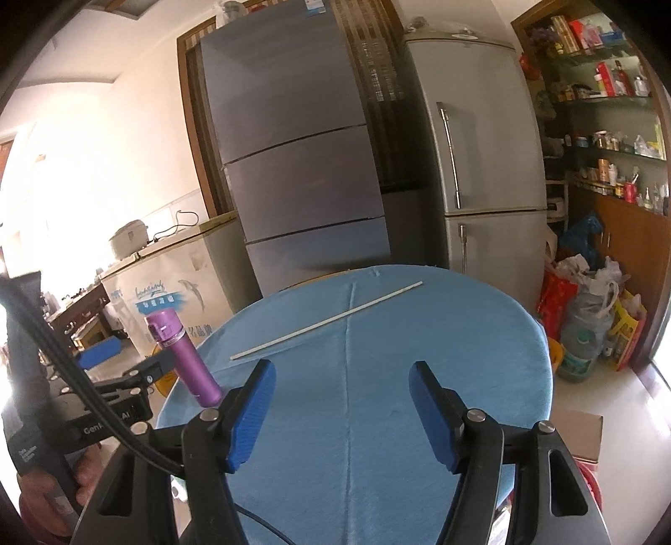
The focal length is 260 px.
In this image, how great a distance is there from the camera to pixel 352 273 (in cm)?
90.4

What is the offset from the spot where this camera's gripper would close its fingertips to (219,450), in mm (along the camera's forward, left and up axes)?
(-66, 39, -13)

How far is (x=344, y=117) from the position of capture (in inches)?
29.01

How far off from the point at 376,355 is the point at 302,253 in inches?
23.98

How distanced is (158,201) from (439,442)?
220.7cm

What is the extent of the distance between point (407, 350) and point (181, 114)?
2.05 m

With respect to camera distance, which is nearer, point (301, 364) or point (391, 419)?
point (391, 419)

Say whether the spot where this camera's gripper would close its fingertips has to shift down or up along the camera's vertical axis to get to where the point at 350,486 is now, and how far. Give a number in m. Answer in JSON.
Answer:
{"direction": "down", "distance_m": 0.222}

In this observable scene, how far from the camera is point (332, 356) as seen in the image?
20.95 inches

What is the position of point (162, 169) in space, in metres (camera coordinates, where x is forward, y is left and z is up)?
(1.434, 1.344, 0.942)

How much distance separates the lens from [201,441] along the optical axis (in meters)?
0.06

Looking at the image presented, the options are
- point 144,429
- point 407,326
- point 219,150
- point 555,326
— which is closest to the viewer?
point 144,429

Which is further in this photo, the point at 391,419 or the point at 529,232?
the point at 529,232

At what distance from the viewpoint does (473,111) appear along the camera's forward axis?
68.9cm

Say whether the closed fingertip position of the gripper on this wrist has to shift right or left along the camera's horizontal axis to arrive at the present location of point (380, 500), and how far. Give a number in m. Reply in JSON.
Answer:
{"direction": "right", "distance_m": 0.050}

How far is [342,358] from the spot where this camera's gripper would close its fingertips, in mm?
403

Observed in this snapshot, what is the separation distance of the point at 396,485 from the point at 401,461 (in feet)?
0.13

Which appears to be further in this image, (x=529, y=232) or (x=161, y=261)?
(x=161, y=261)

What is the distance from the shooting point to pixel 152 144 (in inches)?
52.47

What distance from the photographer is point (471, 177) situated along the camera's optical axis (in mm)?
813

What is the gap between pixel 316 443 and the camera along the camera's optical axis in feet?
1.14

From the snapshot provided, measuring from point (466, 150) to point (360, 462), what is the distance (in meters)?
1.01

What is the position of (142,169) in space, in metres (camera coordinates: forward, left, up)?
(1.418, 1.580, 0.994)

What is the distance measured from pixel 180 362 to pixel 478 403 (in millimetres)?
522

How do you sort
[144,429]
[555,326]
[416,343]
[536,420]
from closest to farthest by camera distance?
[144,429]
[536,420]
[416,343]
[555,326]

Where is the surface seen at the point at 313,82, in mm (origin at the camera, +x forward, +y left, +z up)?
(674, 95, 749)

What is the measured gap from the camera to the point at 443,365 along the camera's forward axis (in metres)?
0.44
